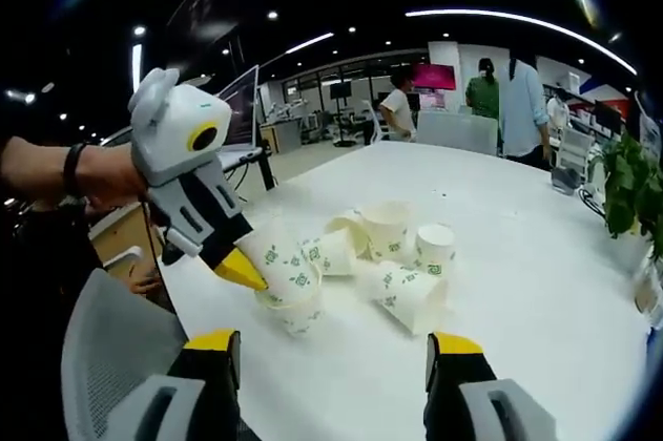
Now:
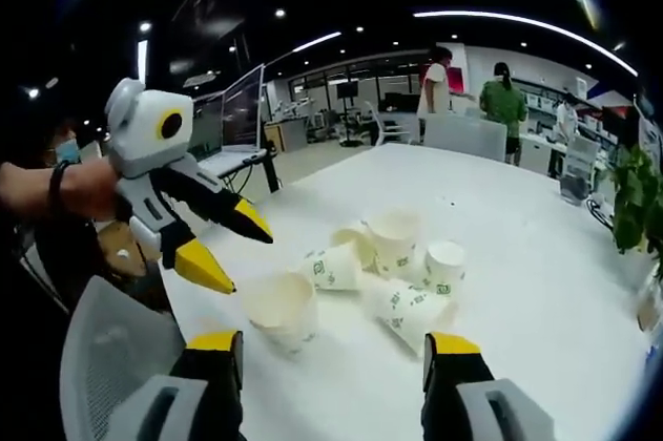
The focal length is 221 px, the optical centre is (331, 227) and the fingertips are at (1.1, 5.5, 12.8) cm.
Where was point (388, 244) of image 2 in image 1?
[380, 229]
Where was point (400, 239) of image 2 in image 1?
[392, 224]
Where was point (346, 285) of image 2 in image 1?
[341, 270]
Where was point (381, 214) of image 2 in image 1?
[375, 205]
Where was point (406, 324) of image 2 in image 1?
[399, 304]
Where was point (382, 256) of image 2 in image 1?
[375, 242]
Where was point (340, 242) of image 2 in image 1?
[334, 228]
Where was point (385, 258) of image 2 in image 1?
[377, 244]
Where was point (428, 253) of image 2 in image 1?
[418, 235]
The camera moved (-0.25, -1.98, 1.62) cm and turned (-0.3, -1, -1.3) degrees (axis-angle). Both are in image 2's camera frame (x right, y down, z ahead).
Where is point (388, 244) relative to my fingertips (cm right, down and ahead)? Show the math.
Same point in image 1: (380, 229)
Lens distortion: small
With the camera's turn undone = (380, 229) rotated by (0.3, 1, 1.3) degrees = (384, 229)
Disparity in y = 229 - 244 = -15 px
Pixels from centre = 229 - 227 = 2 px
Depth = (focal length * move down - pixels from centre * move ahead) / disparity = (221 * (-1.98) - 2 * 1.62) / (-15) = (-437.58 - 3.24) / (-15) = -440.82 / (-15) = 29.4 cm
Right of the camera = (x - centre x) * depth / focal length = (388 - 331) * 29.4 / 221 = 7.6 cm
Down from the camera = (y - centre y) * depth / focal length = (244 - 227) * 29.4 / 221 = 2.3 cm
Offset = (right, down, depth) - fingertips = (7.6, 2.3, 29.4) - (1.1, 5.5, 12.8) = (6.5, -3.2, 16.6) cm
Between the fingers? no
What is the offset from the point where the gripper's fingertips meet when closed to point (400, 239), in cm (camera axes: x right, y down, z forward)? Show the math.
Same point in image 1: (392, 224)
Lens distortion: small
With the camera's turn undone = (392, 224) rotated by (0.3, 1, 1.3) degrees = (396, 224)
Disparity in y = 224 - 239 = -15 px
Pixels from centre = 224 - 227 = -3 px
Depth = (focal length * move down - pixels from centre * move ahead) / disparity = (221 * (-1.98) - (-3) * 1.62) / (-15) = (-437.58 - (-4.86)) / (-15) = -432.72 / (-15) = 28.8 cm
Right of the camera: about 9.3 cm
Down from the camera: about 1.7 cm
Offset = (right, down, depth) - fingertips = (9.3, 1.7, 28.8) - (1.1, 5.5, 12.8) = (8.2, -3.8, 16.0) cm
Between the fingers? no
